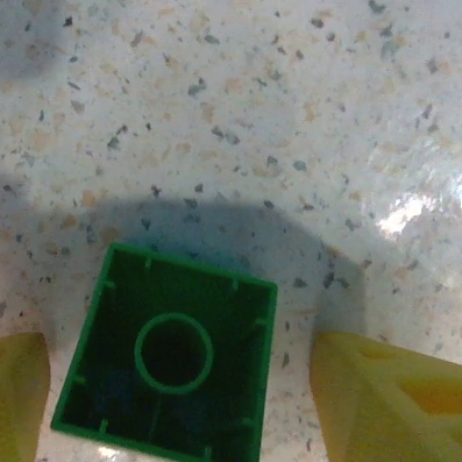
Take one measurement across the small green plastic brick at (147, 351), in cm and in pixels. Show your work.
Physical size ≈ 3.1 cm
Opposite edges: (82, 335), (265, 382)
Size in pixels = √((265 − 82)² + (382 − 335)²) = 189 px
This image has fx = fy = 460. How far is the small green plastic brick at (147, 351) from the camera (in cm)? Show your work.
Depth = focal length × physical size / size in pixels = 460 × 3.1 / 189 = 7.5 cm
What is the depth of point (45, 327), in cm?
9.8
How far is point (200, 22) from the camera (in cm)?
8.3
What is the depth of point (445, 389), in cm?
7.0
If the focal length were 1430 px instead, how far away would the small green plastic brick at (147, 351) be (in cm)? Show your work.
Depth = focal length × physical size / size in pixels = 1430 × 3.1 / 189 = 23.5 cm
